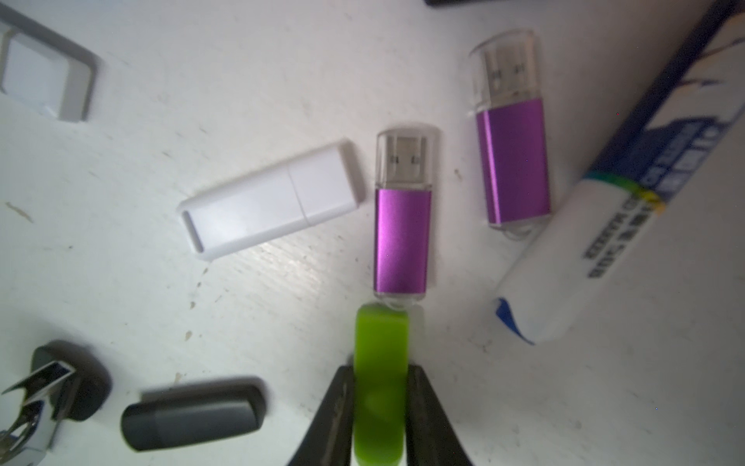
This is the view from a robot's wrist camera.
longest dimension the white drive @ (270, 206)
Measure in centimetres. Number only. 5.5
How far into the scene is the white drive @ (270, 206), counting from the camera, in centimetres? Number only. 7.9
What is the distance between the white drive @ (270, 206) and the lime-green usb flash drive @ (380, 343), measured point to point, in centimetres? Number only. 5.3
